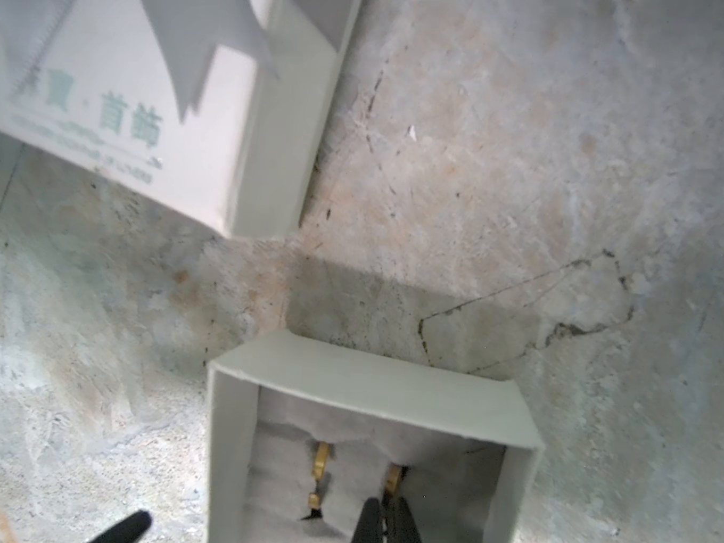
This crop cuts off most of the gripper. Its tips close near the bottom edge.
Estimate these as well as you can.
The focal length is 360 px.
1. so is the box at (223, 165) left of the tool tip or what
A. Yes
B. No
A.
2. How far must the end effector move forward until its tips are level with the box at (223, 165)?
0.5 in.
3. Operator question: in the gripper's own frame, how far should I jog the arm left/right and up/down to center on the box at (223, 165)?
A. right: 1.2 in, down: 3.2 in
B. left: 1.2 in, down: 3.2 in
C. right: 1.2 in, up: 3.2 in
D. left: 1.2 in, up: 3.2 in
D.
